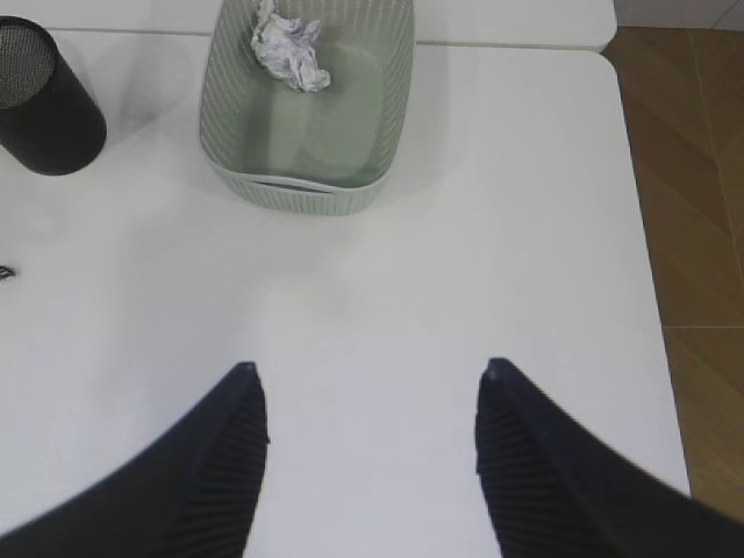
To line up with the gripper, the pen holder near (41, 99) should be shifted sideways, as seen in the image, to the right.
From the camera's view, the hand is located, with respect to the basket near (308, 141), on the right.
